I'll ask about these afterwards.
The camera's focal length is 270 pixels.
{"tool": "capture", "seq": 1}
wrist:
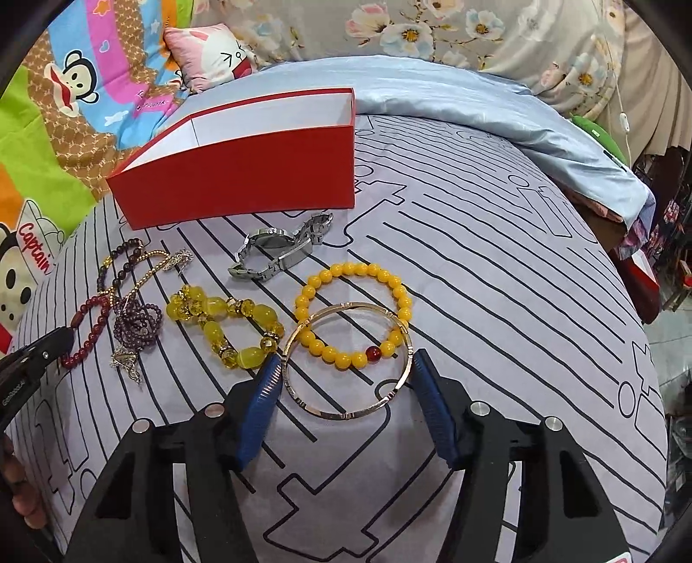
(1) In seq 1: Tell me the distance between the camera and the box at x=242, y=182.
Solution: 0.176 meters
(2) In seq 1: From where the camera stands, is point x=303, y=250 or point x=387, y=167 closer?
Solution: Point x=303, y=250
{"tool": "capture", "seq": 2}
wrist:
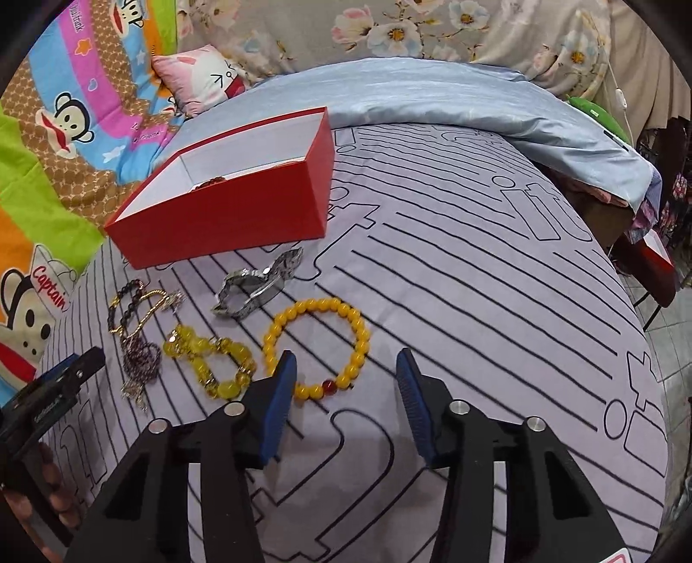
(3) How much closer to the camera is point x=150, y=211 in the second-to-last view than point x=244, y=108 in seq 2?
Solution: 0.349 meters
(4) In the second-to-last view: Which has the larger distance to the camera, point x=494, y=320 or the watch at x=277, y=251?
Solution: The watch at x=277, y=251
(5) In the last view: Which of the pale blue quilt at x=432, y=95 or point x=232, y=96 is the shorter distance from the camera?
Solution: The pale blue quilt at x=432, y=95
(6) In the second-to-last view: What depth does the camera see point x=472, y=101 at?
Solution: 0.404 meters
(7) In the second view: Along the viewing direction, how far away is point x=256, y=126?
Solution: 0.285 meters
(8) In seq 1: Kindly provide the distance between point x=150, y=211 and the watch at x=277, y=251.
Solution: 0.142 meters
